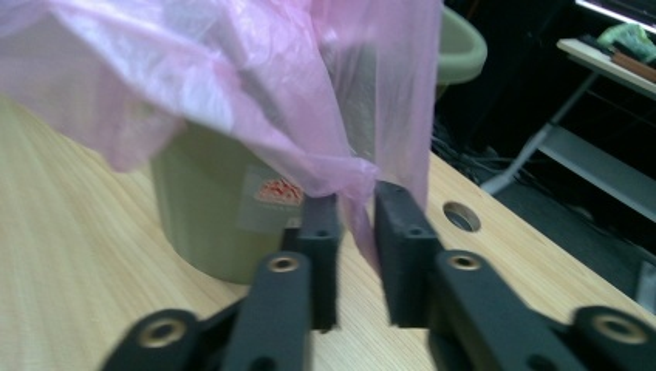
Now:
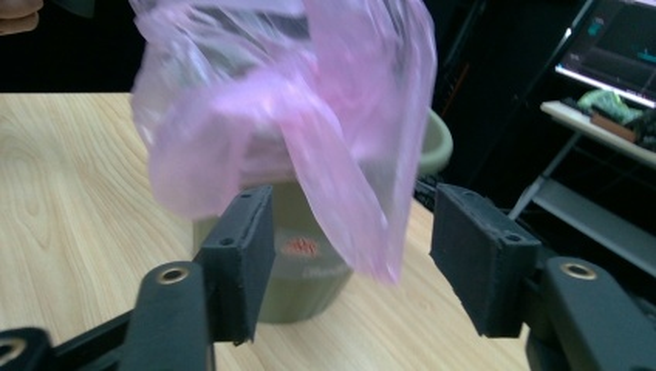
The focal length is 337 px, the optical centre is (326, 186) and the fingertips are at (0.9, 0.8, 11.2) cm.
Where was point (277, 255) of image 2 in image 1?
[245, 201]
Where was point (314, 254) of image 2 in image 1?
[299, 199]
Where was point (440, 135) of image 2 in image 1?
[469, 40]
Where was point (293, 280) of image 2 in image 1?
[273, 234]
